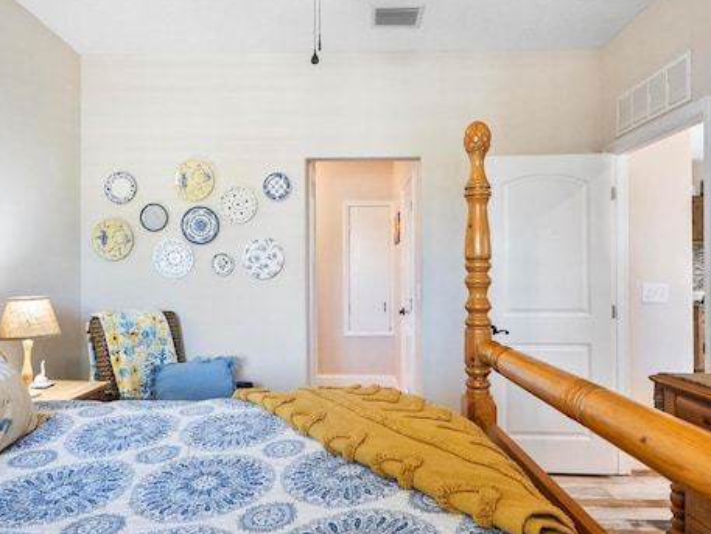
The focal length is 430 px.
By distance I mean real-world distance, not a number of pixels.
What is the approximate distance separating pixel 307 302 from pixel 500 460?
2116 millimetres

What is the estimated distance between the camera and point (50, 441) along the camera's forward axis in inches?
43.5

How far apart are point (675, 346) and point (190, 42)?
369cm

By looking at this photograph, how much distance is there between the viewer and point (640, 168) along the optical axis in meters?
2.90

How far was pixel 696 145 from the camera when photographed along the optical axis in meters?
3.66

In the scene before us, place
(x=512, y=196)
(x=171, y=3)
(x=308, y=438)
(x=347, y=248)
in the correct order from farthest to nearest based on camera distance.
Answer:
(x=347, y=248) → (x=512, y=196) → (x=171, y=3) → (x=308, y=438)

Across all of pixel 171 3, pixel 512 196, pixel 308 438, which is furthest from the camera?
pixel 512 196

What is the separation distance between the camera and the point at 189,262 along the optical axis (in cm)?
292

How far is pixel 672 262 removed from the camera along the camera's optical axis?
2.83 metres

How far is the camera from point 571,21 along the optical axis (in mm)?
2634

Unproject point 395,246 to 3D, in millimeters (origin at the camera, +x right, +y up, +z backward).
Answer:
(402, 207, -4424)

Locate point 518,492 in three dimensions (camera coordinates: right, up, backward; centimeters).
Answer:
(31, -43, -83)

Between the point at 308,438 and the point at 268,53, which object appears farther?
the point at 268,53

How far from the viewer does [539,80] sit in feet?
9.88

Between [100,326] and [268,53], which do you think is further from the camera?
[268,53]

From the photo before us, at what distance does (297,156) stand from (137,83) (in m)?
1.23

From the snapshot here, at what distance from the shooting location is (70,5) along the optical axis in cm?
237

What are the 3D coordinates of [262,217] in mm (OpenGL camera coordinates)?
(-652, 344, -2943)

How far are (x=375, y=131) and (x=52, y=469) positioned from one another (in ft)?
8.52

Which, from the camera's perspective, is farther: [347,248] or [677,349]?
[347,248]

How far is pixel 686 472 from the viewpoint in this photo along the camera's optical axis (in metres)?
0.55

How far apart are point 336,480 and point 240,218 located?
7.45ft

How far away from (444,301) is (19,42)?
2.99 metres
